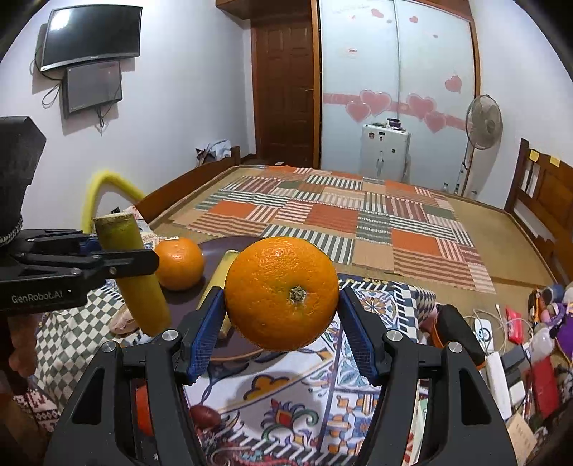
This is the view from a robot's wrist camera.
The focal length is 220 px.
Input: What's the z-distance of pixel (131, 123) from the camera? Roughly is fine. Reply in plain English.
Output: Somewhere near 110 cm.
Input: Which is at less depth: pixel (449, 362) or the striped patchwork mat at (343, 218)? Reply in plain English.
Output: Going with pixel (449, 362).
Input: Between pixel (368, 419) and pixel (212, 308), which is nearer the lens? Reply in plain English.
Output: Pixel (212, 308) is nearer.
